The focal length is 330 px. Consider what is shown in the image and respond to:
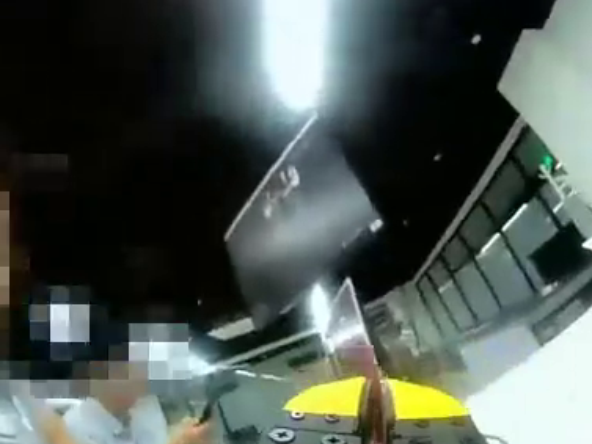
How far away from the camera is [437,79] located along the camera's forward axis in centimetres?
233.7

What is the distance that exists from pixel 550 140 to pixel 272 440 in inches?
117.86

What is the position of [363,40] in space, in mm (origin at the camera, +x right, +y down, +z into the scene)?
(386, -1200, 1920)

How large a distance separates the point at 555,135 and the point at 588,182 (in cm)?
49.0

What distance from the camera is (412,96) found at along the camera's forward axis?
2.459m

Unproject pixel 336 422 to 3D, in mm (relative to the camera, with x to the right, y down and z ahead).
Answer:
(8, 51, 74)

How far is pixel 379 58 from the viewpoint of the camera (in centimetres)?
207.9

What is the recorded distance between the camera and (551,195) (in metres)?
2.934

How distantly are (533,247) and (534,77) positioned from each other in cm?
234.1

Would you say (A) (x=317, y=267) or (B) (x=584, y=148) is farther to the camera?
(B) (x=584, y=148)

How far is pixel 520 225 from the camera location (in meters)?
3.557

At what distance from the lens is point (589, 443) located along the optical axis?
15.9 cm

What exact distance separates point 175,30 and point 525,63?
2.679 metres

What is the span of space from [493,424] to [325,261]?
0.516 metres

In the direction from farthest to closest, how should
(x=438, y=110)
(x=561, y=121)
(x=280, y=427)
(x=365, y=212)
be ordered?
(x=438, y=110)
(x=561, y=121)
(x=365, y=212)
(x=280, y=427)

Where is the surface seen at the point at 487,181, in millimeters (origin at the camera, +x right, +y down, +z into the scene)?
(2505, -554, 3849)

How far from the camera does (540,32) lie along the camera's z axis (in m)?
1.839

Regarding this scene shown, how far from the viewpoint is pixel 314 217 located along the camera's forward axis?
813mm

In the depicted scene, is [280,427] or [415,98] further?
[415,98]

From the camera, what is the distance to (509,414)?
37.7 cm

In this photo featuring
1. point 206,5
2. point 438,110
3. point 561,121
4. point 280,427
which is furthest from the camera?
point 438,110

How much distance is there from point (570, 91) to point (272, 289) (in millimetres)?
2576
